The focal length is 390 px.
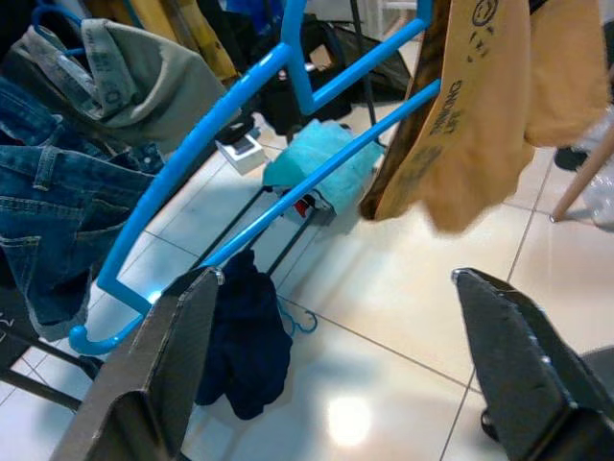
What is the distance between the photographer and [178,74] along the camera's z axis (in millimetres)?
519

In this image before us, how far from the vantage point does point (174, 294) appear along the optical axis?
8.8cm

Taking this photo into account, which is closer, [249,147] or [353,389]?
[353,389]

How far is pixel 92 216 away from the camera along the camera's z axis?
18.27 inches

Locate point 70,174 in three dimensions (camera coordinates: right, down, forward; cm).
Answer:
(-26.2, -6.0, 42.0)

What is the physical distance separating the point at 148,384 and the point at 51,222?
0.433 metres

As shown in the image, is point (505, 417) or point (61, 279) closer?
point (505, 417)

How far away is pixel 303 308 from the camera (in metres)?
1.040

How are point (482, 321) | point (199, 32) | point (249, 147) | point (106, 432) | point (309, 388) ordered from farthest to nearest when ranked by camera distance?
point (249, 147)
point (309, 388)
point (199, 32)
point (482, 321)
point (106, 432)

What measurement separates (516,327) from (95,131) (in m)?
0.597

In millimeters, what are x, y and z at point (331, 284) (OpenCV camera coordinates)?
(53, 152, 1078)

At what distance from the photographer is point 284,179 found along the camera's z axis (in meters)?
1.052

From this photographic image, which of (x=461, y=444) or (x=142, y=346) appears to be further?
(x=461, y=444)

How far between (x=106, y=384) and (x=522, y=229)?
1.173 m

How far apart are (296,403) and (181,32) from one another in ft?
2.595

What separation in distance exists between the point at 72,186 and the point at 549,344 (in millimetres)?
472

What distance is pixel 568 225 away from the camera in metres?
1.027

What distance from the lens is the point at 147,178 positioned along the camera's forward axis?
1.633ft

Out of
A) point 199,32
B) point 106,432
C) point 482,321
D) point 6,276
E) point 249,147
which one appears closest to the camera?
point 106,432

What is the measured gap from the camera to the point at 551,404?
69 mm

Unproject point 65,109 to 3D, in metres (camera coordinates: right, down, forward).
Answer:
(-0.329, -0.159, 0.518)

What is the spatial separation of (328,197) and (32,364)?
0.943m

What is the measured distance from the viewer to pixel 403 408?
2.760ft
